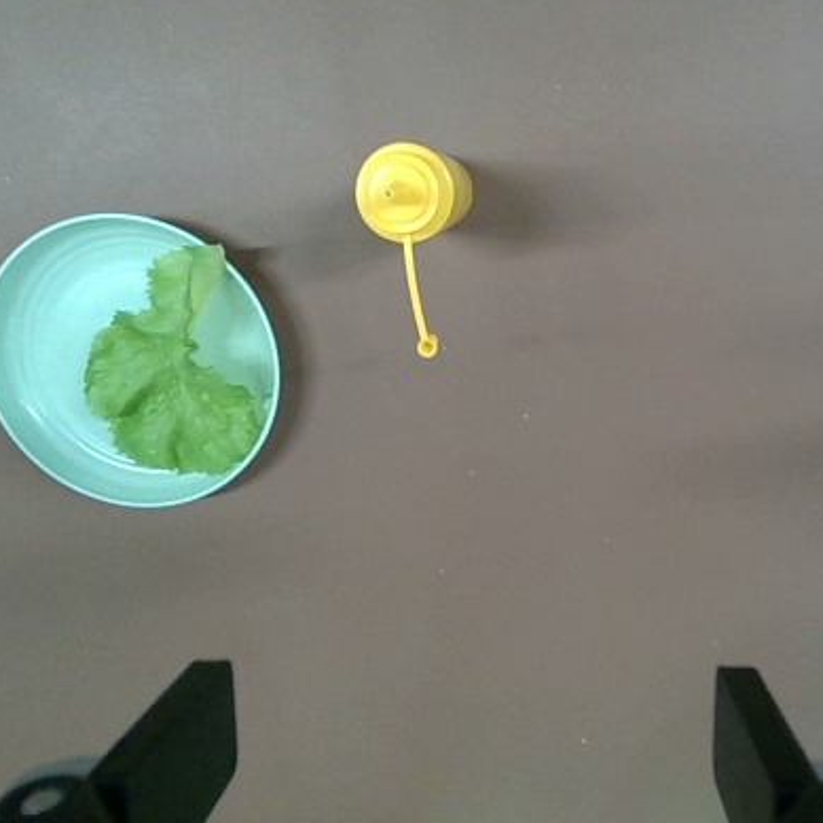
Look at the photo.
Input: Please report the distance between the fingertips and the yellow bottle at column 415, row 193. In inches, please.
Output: about 10.7 inches
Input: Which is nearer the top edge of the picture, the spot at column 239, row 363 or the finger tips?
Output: the spot at column 239, row 363
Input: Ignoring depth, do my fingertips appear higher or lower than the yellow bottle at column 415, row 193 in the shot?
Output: lower
